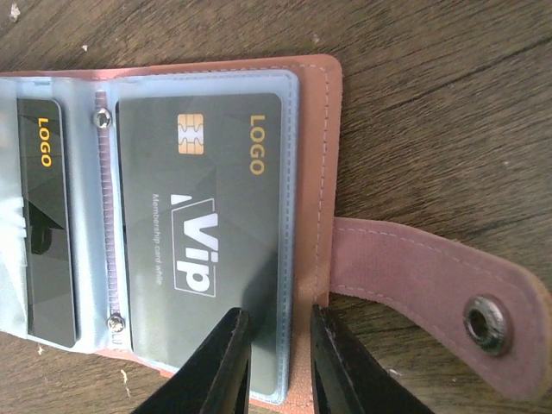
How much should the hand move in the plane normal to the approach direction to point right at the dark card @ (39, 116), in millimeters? Left 75 mm, up 53 mm.
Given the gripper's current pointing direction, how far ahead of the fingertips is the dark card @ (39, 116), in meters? About 0.032 m.
